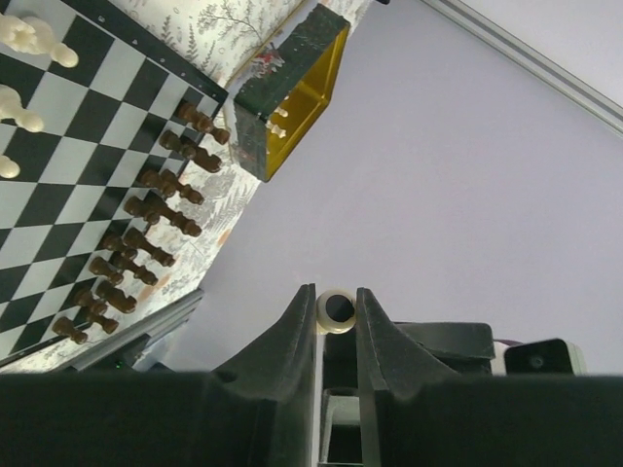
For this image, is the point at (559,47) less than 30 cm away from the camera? No.
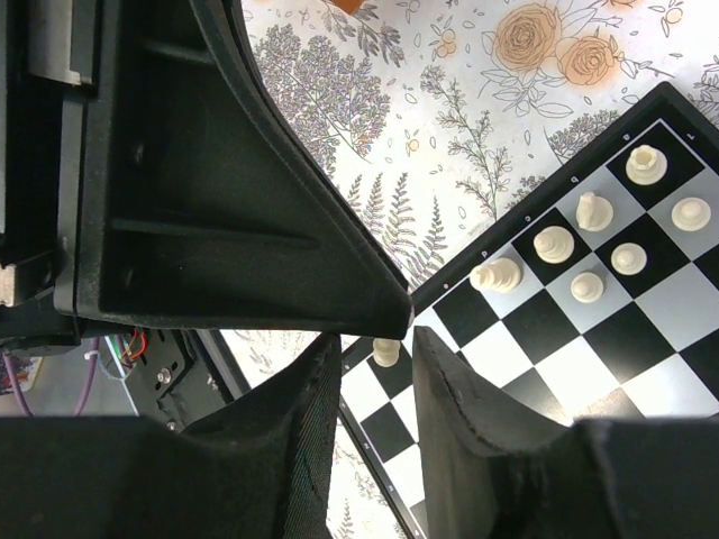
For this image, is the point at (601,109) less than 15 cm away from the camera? No.
